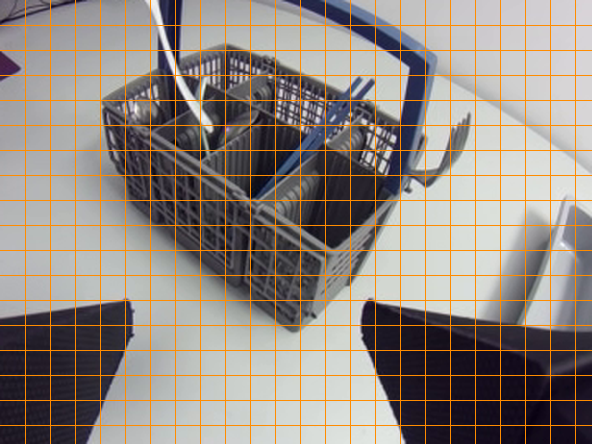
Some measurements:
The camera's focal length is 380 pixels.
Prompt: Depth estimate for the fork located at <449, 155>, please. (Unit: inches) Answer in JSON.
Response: {"result_in": 7.3}

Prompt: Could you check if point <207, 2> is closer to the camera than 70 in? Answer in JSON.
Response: {"result": true}

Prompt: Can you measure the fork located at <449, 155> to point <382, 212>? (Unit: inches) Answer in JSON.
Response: {"result_in": 2.1}

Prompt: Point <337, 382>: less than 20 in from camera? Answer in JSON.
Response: {"result": true}

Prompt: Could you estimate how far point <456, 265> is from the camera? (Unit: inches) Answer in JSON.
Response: {"result_in": 13.9}

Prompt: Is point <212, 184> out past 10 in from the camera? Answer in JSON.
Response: {"result": false}

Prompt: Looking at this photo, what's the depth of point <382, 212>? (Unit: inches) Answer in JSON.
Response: {"result_in": 8.6}

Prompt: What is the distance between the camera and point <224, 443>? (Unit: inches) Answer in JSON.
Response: {"result_in": 8.8}

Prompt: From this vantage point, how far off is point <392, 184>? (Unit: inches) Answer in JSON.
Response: {"result_in": 8.9}

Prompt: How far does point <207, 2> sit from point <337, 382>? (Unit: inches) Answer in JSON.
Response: {"result_in": 32.9}

